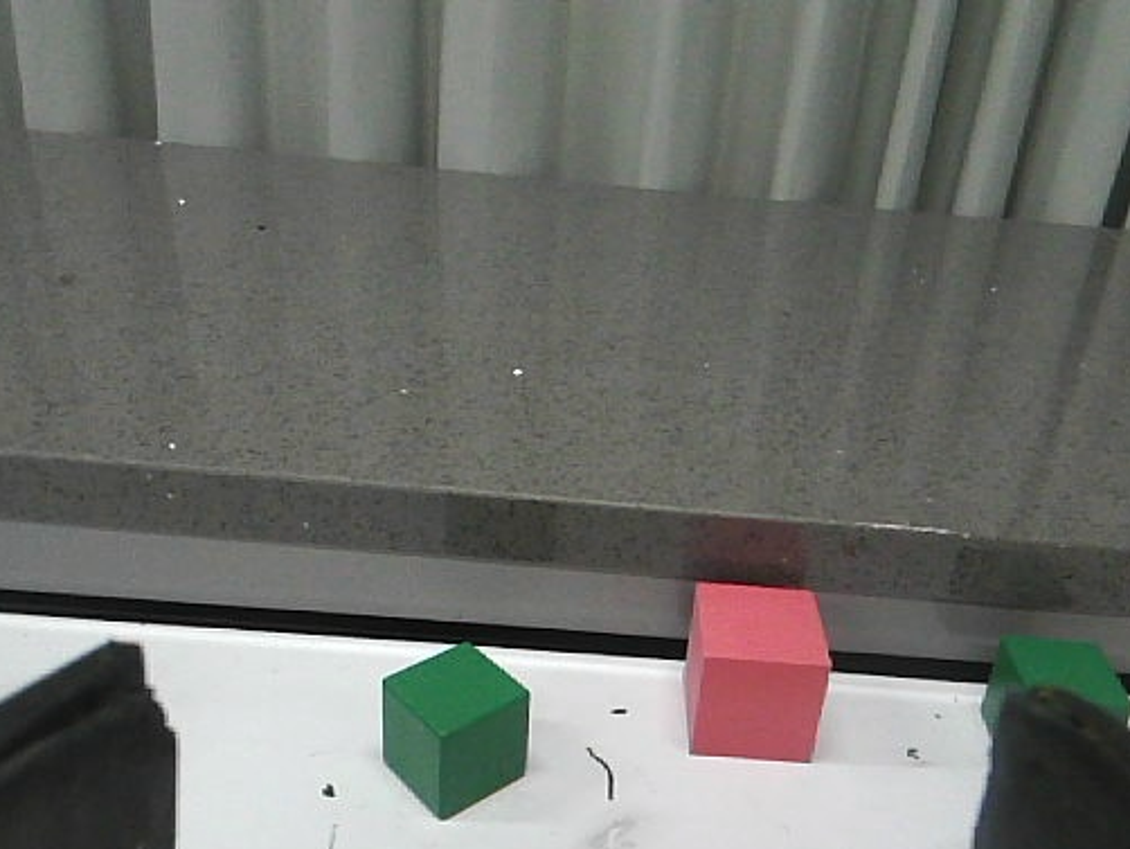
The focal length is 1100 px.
* **the pink cube at (755, 676) width across (centimetres):** 6.4
